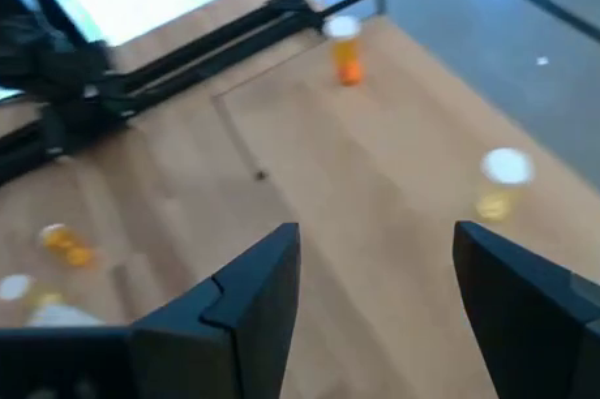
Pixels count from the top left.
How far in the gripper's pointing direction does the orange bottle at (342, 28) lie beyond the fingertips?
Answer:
Approx. 28.4 centimetres
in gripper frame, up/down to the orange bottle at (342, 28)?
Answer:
3.9 centimetres up
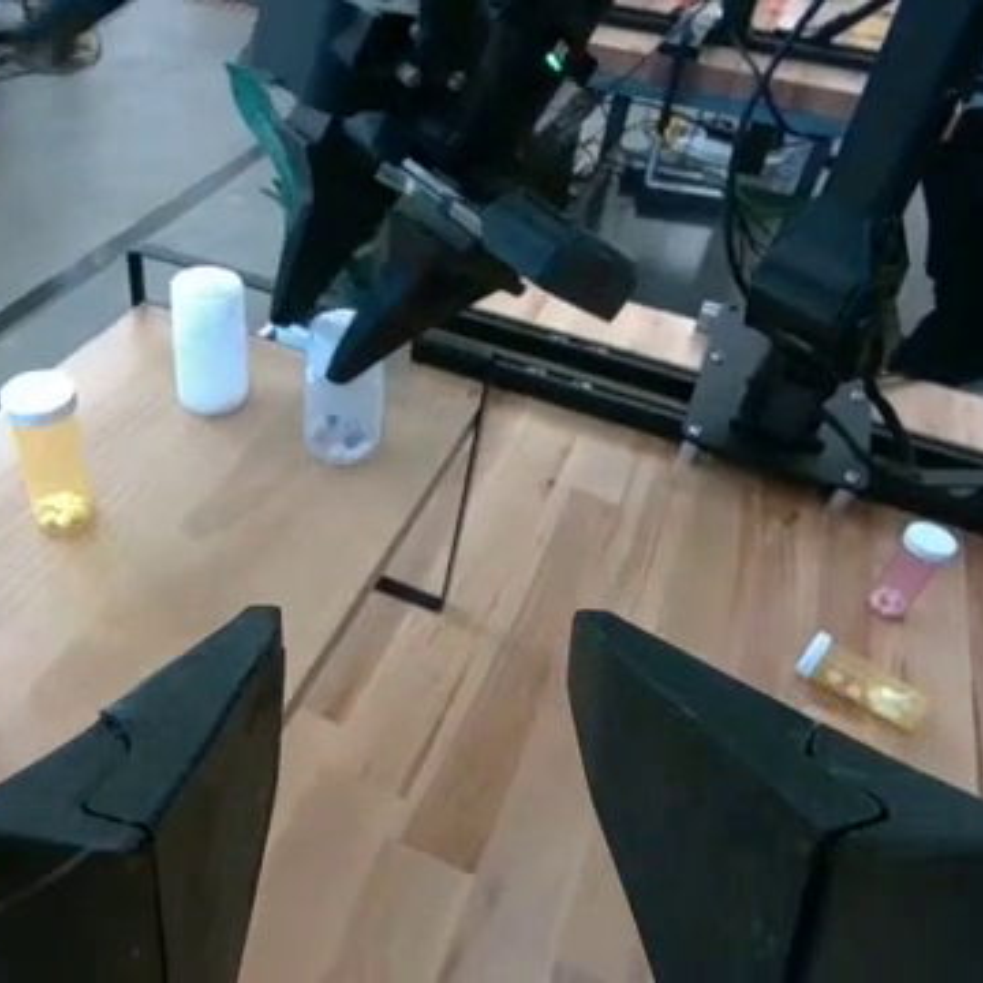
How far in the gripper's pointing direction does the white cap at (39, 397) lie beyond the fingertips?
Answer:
Approx. 21.7 centimetres
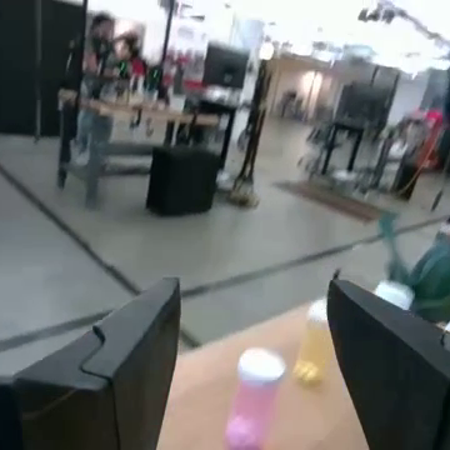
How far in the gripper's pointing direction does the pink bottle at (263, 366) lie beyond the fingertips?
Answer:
Approx. 9.8 centimetres
